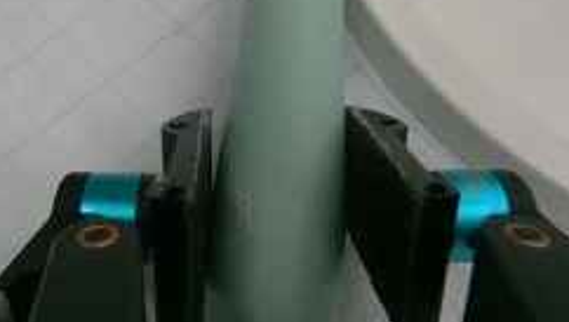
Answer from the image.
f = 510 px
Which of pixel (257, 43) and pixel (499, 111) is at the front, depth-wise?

pixel (257, 43)

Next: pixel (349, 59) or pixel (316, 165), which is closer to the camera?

pixel (316, 165)

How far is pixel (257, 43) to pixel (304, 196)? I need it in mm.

29 millimetres

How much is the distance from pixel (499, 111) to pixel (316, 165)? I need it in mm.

53 millimetres

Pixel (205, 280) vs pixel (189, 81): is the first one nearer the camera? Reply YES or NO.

YES

